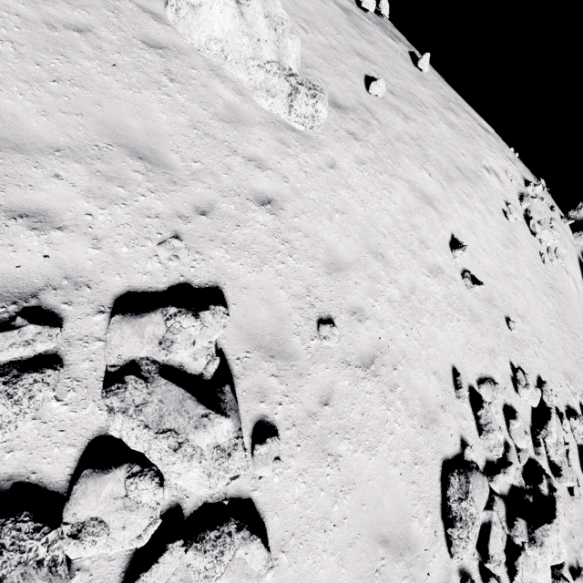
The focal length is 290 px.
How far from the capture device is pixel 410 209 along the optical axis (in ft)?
31.3

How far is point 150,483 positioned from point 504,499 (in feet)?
27.9

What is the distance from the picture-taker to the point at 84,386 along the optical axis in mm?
3551

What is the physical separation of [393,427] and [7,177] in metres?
7.68

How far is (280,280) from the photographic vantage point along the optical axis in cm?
575

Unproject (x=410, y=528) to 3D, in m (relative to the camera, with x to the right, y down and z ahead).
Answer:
(2.21, 4.42, 5.43)

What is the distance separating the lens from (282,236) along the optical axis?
6.21 metres

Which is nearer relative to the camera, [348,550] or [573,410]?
[348,550]

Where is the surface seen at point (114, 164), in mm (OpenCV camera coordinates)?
(-2904, -2083, 4777)

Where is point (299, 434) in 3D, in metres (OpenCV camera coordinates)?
(0.13, 2.39, 4.88)

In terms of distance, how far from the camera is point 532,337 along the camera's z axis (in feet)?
37.8

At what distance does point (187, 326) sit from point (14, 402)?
6.29 feet

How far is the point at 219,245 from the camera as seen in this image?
5.29m

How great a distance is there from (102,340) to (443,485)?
23.6ft

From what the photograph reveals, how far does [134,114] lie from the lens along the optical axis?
5.35 metres

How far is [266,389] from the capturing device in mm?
4828

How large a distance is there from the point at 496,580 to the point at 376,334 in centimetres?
548

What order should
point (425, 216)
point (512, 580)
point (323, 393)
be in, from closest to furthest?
point (323, 393), point (512, 580), point (425, 216)

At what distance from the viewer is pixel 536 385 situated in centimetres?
1040

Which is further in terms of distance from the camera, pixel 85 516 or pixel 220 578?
pixel 220 578

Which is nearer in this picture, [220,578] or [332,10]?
[220,578]

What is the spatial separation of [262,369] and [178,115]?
5301mm

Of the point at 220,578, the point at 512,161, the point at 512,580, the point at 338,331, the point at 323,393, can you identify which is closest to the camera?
the point at 220,578
